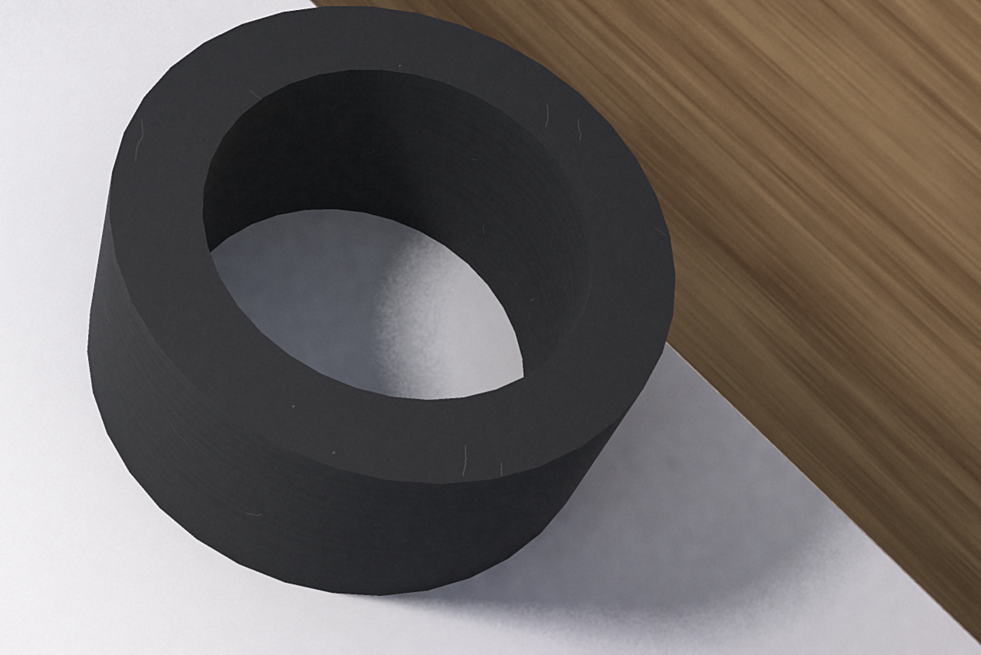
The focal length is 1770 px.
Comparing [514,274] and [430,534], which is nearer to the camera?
[430,534]

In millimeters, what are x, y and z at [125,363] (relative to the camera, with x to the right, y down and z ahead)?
(-67, 7, 324)

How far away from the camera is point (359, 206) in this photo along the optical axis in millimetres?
393

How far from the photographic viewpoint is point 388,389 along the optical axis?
37.2 centimetres

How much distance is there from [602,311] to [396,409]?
0.05 m

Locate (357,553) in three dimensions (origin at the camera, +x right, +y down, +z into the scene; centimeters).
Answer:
(-2.5, 4.2, 32.9)

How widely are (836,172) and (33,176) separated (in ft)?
1.58

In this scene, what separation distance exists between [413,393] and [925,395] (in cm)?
49.6

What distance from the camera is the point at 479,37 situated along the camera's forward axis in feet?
1.20

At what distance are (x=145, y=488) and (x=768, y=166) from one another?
0.52 m

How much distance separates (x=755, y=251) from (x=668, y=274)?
1.672 ft

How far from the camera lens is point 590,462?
34.5 centimetres

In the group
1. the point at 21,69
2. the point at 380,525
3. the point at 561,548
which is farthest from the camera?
the point at 21,69

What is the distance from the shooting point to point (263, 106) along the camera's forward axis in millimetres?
345

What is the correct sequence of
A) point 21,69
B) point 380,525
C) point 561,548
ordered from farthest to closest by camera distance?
point 21,69 → point 561,548 → point 380,525

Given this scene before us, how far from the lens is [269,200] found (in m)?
0.38

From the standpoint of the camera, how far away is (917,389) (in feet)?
2.69

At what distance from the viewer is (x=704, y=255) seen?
0.87m

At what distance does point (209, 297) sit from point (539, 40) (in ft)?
1.91

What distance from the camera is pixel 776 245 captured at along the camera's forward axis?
2.737ft

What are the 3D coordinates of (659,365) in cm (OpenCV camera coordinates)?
(3.8, 0.8, 39.4)

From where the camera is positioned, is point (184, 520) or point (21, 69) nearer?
point (184, 520)
